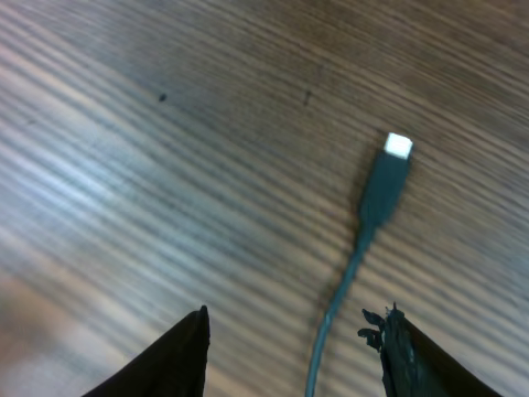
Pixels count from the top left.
Prompt: Which horizontal and vertical shift centers the end effector on the charger @ <380, 202>?
Response: right: 3.0 centimetres and up: 1.7 centimetres

Prompt: How far in the gripper's pointing direction does the metal-tipped connector @ <396, 145> lie beyond the fingertips?
Response: 4.7 centimetres

Prompt: How far ahead of the fingertips, in the direction they point, is the charger @ <380, 202>?
Response: 4.3 centimetres

Prompt: What is the two-direction offset between the gripper axis and the metal-tipped connector @ <396, 145>?
Response: right: 3.4 centimetres and up: 3.7 centimetres

